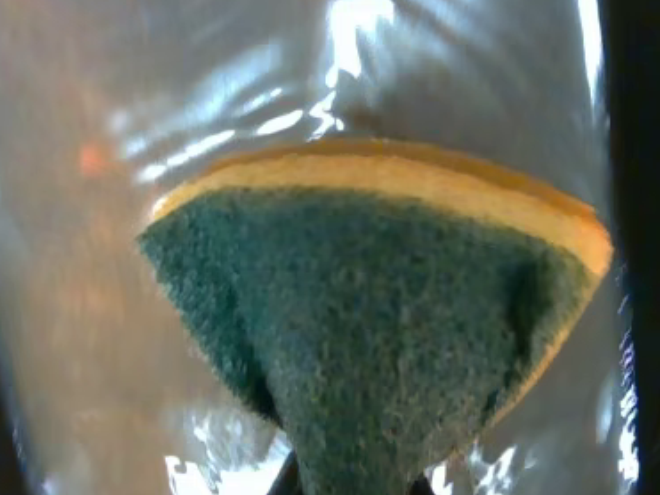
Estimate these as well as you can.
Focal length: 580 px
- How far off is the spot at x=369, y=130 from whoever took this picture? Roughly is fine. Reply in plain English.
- It's roughly 14 cm from the lens.
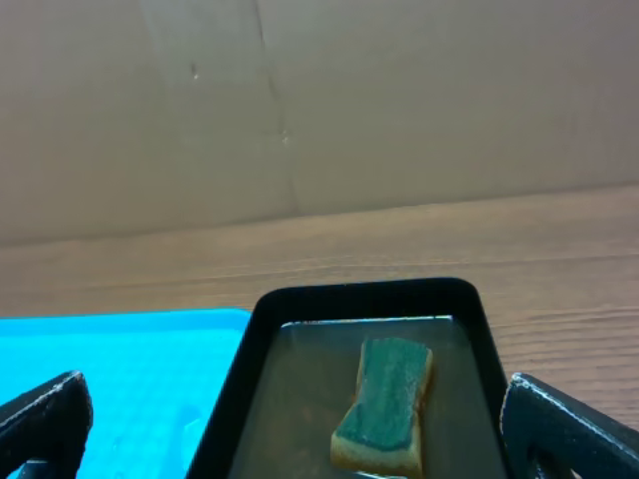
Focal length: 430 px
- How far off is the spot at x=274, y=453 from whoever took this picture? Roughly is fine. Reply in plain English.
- It's roughly 29 cm from the lens.
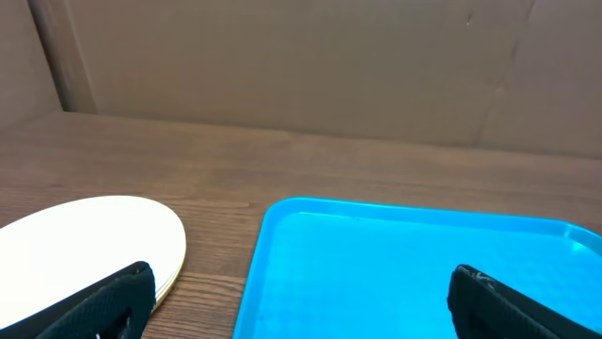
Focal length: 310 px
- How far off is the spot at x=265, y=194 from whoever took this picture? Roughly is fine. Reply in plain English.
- It's roughly 42 cm from the lens.
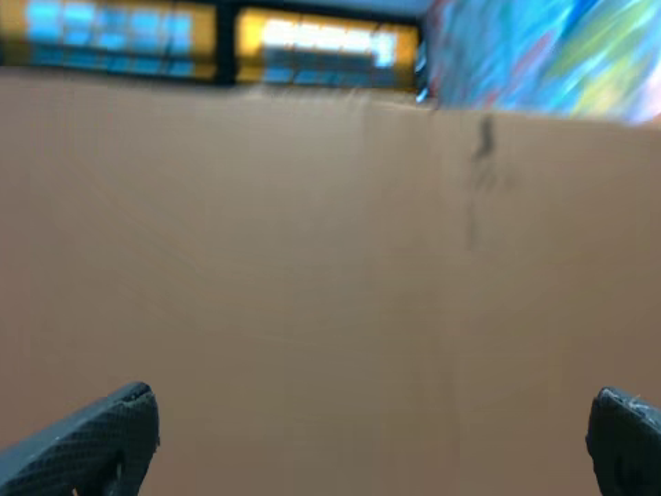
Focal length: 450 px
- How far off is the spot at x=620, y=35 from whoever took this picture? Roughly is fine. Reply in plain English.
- It's roughly 132 cm from the lens.
